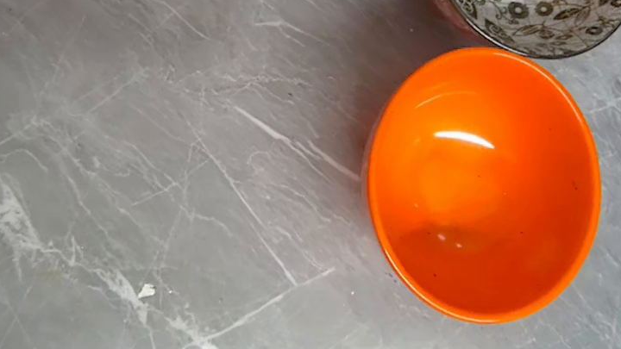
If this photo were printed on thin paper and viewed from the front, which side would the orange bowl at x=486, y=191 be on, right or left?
Right
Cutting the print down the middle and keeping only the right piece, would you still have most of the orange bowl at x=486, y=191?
Yes
